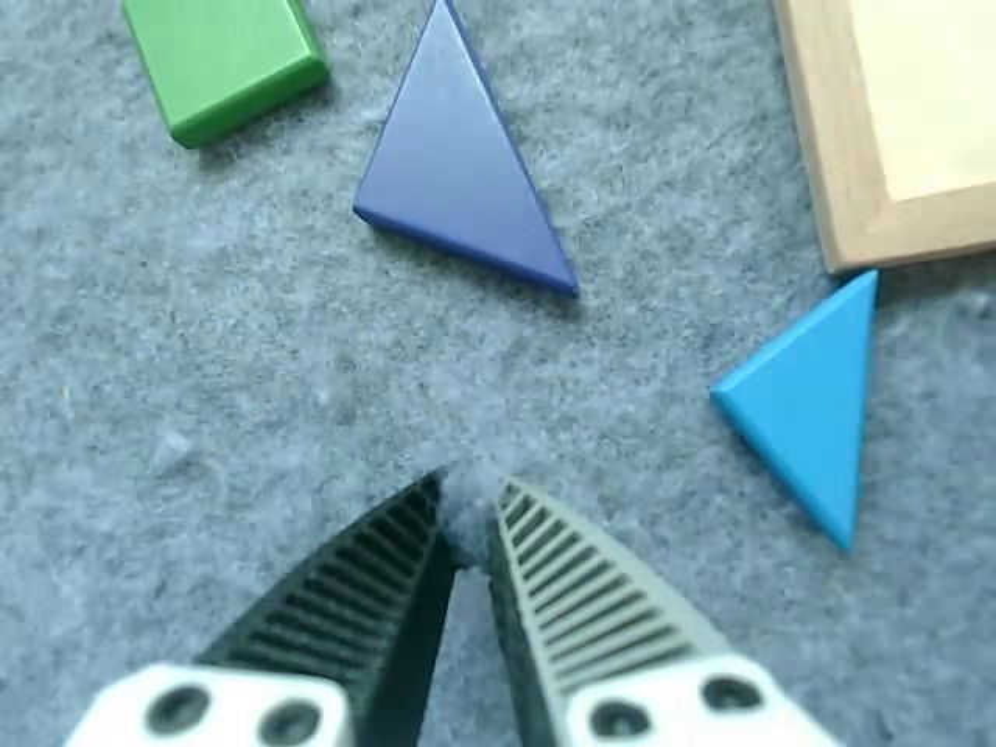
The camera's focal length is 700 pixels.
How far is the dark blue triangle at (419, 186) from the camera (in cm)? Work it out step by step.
Real span ≈ 3.2 cm
Edges: (359, 214), (512, 145)
Apparent span = √((512 − 359)² + (214 − 145)²) = 168 px
Distance = focal length × real span ÷ apparent span = 700 × 3.2 ÷ 168 = 13.3 cm
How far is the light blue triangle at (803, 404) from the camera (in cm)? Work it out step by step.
Real span ≈ 2.4 cm
Edges: (711, 396), (864, 410)
Apparent span = √((864 − 711)² + (410 − 396)²) = 154 px
Distance = focal length × real span ÷ apparent span = 700 × 2.4 ÷ 154 = 10.9 cm
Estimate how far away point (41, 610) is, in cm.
14.6
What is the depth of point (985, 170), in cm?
11.6
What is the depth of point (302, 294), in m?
0.144
